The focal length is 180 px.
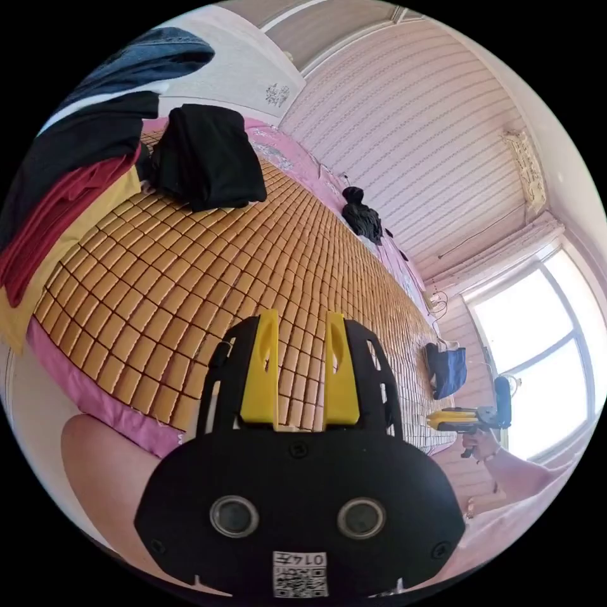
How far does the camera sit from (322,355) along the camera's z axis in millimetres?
308

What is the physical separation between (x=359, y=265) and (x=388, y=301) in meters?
0.190

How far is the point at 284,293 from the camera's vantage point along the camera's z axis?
31.6 centimetres

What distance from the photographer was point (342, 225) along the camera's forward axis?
28.61 inches

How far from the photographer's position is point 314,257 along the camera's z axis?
17.33 inches

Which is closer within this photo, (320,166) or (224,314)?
(224,314)

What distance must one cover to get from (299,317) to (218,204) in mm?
246

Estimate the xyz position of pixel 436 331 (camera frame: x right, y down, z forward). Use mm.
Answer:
(1066, 218, 1191)

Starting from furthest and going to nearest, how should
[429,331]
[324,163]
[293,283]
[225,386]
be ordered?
[324,163]
[429,331]
[293,283]
[225,386]

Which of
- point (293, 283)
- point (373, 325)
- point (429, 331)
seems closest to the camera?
point (293, 283)

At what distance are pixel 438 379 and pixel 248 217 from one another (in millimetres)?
925

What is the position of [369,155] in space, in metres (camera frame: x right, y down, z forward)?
(0.576, -1.305, 1.194)

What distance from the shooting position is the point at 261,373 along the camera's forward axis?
7.5cm

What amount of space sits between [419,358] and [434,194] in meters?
1.640

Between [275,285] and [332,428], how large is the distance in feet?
0.891

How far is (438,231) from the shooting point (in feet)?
5.048

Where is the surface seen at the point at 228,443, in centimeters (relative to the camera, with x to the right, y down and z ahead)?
(-2.4, 4.5, 4.4)

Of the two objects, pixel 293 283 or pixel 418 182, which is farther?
pixel 418 182

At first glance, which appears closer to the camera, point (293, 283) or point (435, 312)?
point (293, 283)

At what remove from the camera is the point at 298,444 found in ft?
0.151

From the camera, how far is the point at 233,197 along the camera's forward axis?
0.266 meters

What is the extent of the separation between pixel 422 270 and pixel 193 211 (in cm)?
240.0

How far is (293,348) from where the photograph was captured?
278mm
